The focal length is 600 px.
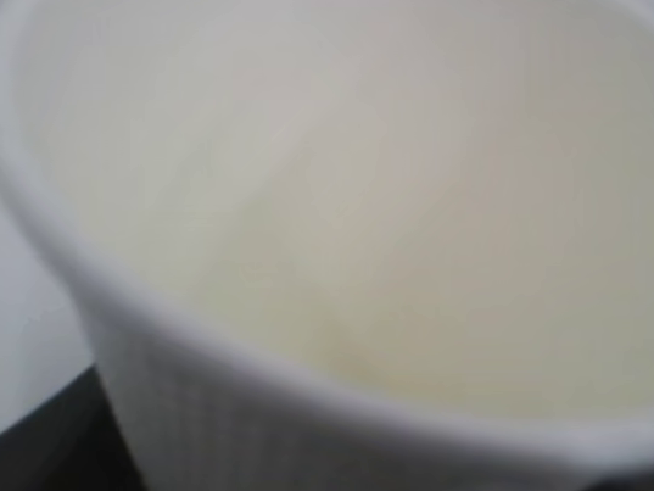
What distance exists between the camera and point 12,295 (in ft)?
0.576

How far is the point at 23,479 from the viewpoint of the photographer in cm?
6.8

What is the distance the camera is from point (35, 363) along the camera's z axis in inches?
6.34

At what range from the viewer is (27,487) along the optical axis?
67 mm

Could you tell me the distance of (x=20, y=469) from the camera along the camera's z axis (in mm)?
70
